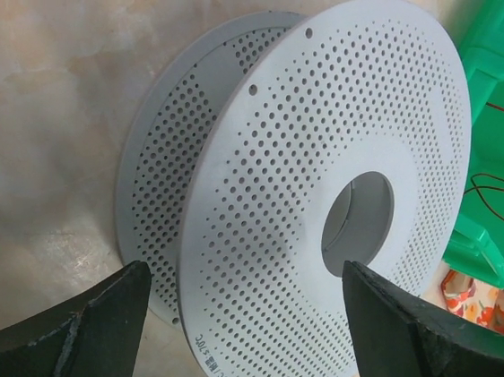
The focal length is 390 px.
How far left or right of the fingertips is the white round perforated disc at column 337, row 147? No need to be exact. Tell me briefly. It comes to 4 centimetres to the right.
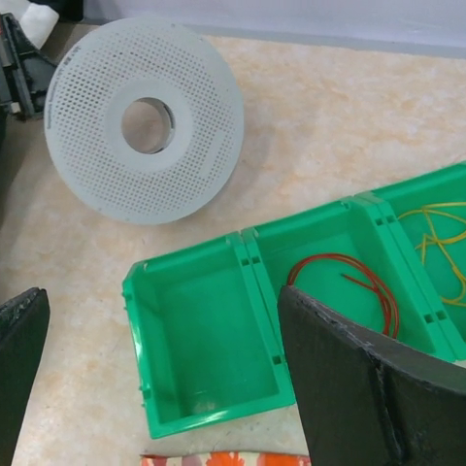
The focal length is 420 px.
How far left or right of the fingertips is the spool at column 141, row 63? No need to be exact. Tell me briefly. It comes to 3 centimetres to the left.
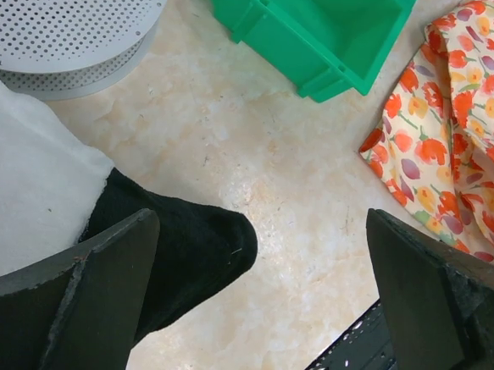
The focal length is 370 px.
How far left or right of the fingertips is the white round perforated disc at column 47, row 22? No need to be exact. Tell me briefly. It comes to 15 centimetres to the left.
